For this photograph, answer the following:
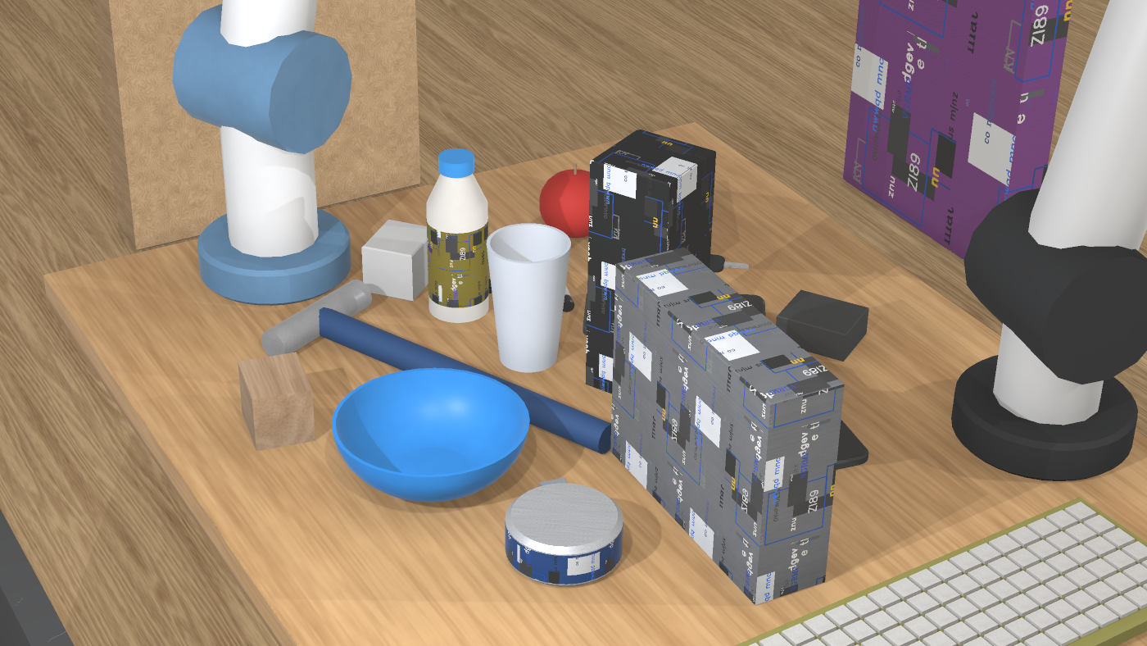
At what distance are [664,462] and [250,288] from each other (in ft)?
1.491

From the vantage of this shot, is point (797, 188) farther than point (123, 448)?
Yes

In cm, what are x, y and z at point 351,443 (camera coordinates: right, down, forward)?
(-16.9, 9.2, 153.8)

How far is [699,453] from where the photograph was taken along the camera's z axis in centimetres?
143.6

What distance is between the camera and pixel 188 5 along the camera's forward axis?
336.1cm

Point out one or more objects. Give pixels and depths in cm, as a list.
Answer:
- block (396,261): 175.4 cm

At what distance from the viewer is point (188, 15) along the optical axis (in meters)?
3.369

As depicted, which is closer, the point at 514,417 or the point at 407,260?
the point at 514,417

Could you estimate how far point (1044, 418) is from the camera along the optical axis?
155.1 cm

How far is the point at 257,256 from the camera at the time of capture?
176.5cm

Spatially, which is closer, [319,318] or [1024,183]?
[319,318]

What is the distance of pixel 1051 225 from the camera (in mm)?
1490

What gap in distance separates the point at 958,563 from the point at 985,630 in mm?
74

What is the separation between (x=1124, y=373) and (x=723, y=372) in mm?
2009

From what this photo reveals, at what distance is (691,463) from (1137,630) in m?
0.329

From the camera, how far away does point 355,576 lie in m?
1.434

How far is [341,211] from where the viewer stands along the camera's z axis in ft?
6.287

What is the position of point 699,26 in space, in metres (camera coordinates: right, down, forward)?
(0.278, -0.654, 4.447)
